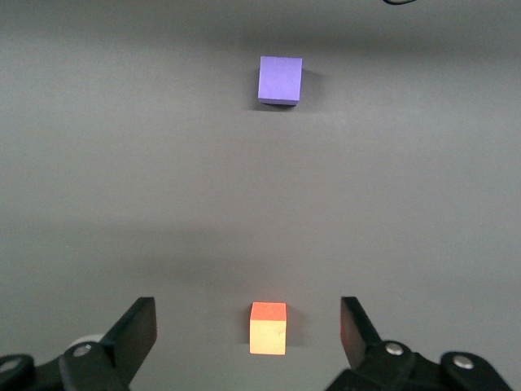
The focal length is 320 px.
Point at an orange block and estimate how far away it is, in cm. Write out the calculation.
Position in the image: (269, 315)
Edges: (268, 302), (268, 353)
Apparent span = 353 - 302 = 51 px
Physical span ≈ 8.4 cm
Distance from the camera = focal length × physical span / apparent span = 320 × 8.4 / 51 = 52.7 cm
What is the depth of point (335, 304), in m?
0.57
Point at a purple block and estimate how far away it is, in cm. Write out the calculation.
Position in the image: (281, 72)
Edges: (278, 103), (281, 57)
Apparent span = √((281 - 278)² + (103 - 57)²) = 46 px
Physical span ≈ 6.5 cm
Distance from the camera = focal length × physical span / apparent span = 320 × 6.5 / 46 = 45.2 cm
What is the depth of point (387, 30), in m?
0.50
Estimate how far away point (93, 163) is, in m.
0.56
